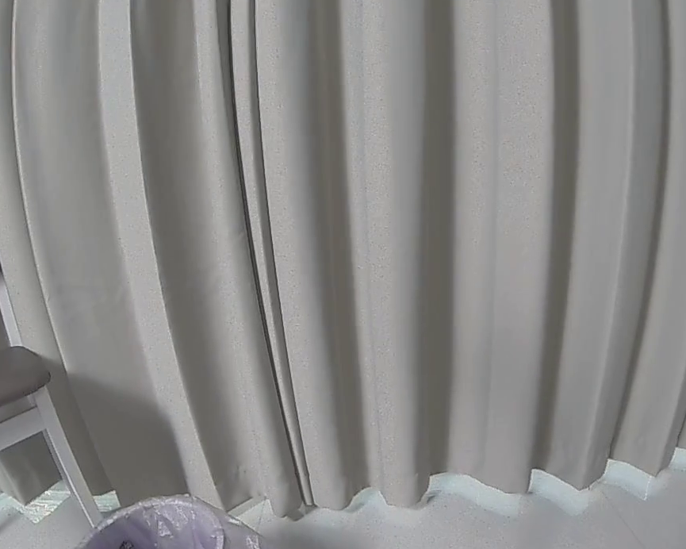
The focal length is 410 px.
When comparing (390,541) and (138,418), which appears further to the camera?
(138,418)

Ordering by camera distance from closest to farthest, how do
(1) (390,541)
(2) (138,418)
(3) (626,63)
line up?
(3) (626,63) < (1) (390,541) < (2) (138,418)

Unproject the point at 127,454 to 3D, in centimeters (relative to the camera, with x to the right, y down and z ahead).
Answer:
(-48.2, 35.6, 79.1)

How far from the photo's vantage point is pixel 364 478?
816 millimetres

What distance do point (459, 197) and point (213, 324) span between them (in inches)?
19.33

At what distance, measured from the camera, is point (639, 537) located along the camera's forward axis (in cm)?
56.1

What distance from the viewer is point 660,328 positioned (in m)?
0.68

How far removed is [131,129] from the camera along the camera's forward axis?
66.0cm

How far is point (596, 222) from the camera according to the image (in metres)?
0.64

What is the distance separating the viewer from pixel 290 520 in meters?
0.78

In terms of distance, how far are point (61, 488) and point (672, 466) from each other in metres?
1.63

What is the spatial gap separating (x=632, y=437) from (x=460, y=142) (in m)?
0.71

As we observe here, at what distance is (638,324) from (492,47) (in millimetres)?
577

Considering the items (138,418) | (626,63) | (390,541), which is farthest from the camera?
(138,418)

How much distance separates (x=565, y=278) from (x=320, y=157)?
1.513ft

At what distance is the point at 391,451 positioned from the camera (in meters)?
0.73

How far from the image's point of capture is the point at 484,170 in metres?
0.69

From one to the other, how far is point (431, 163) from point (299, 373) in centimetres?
41.6

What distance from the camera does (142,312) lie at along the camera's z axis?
767mm

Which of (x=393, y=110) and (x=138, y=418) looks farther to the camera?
(x=138, y=418)

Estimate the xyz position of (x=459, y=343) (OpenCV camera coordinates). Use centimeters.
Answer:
(21.8, 12.3, 74.7)

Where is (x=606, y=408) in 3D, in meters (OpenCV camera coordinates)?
(0.528, 0.243, 0.688)

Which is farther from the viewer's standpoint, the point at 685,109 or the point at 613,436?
the point at 613,436
